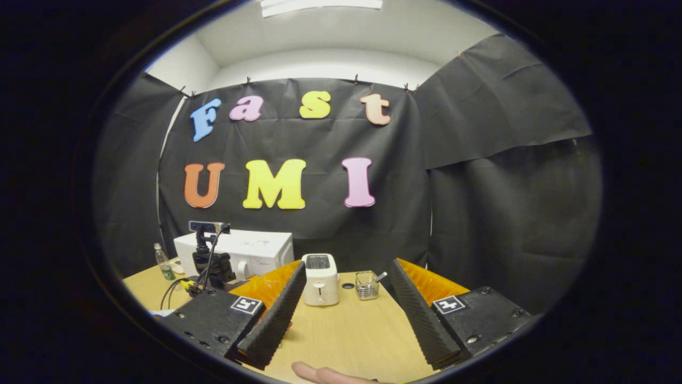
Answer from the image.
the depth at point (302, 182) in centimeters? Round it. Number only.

90

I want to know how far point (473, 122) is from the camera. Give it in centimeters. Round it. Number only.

56

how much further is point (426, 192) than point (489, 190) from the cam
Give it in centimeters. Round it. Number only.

41

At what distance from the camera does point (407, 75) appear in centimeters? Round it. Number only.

108

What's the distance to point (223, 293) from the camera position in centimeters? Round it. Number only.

7

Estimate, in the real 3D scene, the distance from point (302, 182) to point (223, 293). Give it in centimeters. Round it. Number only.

86

